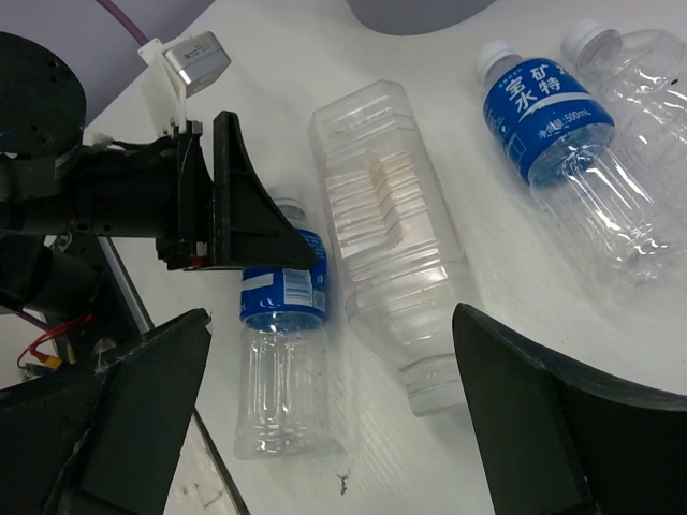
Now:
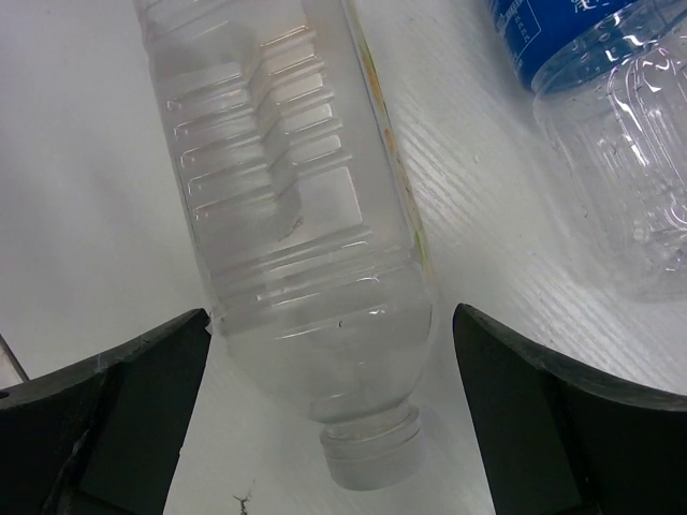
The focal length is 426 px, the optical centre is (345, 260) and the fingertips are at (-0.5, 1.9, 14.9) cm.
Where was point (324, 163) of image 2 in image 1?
[414, 211]
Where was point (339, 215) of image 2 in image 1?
[422, 235]
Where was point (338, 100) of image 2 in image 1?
[421, 183]
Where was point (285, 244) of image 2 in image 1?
[392, 251]
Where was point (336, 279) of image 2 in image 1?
[420, 267]
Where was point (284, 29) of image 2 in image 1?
[393, 152]
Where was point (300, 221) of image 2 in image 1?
[400, 239]
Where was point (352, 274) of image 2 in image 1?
[430, 264]
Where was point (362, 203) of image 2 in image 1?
[434, 229]
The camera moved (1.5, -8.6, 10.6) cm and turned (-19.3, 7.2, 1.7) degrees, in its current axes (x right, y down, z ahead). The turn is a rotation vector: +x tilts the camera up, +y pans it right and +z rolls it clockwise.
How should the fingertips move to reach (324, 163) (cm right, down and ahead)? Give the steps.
In image 1: (414, 211)
Lens distortion: small
Corrected for the turn = (414, 211) rotated by (19.3, -7.2, -1.7) degrees = (360, 54)
Parallax in y = 54 - 163 = -109 px
Pixels from centre = 54 - 260 = -206 px
Depth = (focal length * move down - pixels from centre * move ahead) / parallax = (426 * (-8.6) - (-206) * 10.6) / (-109) = (-3663.6 - (-2183.6)) / (-109) = -1480 / (-109) = 13.6 cm
Right of the camera = (x - centre x) * depth / focal length = (324 - 345) * 13.6 / 426 = -0.7 cm
Down from the camera = (y - centre y) * depth / focal length = (163 - 260) * 13.6 / 426 = -3.1 cm
From the fingertips = (right, down, depth) - fingertips = (-0.7, -3.1, 13.6) - (-0.5, 1.9, 14.9) = (-0.2, -5.0, -1.3) cm
Between the fingers? no
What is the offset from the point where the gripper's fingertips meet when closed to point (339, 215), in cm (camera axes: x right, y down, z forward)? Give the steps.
In image 1: (422, 235)
Lens distortion: small
Corrected for the turn = (422, 235) rotated by (19.3, -7.2, -1.7) degrees = (368, 82)
Parallax in y = 82 - 215 = -133 px
Pixels from centre = 82 - 260 = -178 px
Depth = (focal length * move down - pixels from centre * move ahead) / parallax = (426 * (-8.6) - (-178) * 10.6) / (-133) = (-3663.6 - (-1886.8)) / (-133) = -1776.8 / (-133) = 13.4 cm
Right of the camera = (x - centre x) * depth / focal length = (339 - 345) * 13.4 / 426 = -0.2 cm
Down from the camera = (y - centre y) * depth / focal length = (215 - 260) * 13.4 / 426 = -1.4 cm
From the fingertips = (right, down, depth) - fingertips = (-0.2, -1.4, 13.4) - (-0.5, 1.9, 14.9) = (0.3, -3.3, -1.5) cm
Between the fingers? no
